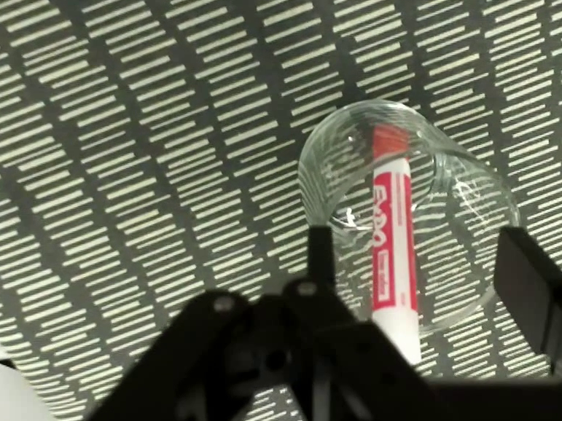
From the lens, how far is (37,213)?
276 mm

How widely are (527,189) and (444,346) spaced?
0.374 feet

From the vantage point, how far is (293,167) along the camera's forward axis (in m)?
0.28

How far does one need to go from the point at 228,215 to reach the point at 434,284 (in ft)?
0.42

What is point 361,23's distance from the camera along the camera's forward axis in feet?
0.82

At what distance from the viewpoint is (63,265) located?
0.949 ft

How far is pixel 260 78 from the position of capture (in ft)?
0.84

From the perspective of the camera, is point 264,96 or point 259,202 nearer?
point 264,96

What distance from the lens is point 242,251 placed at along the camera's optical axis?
29.4cm

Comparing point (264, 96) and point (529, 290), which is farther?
point (264, 96)

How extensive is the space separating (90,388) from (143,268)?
0.286 ft

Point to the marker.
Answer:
(393,234)

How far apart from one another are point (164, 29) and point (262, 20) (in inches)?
1.74

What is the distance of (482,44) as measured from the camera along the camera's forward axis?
0.26 m

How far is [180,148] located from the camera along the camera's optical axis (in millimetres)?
268

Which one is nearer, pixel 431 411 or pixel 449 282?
pixel 431 411

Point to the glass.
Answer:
[461,212]

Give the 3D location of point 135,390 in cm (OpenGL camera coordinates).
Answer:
(-2.4, -3.1, -9.3)

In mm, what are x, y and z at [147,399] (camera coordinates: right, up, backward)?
(-22, -31, -91)
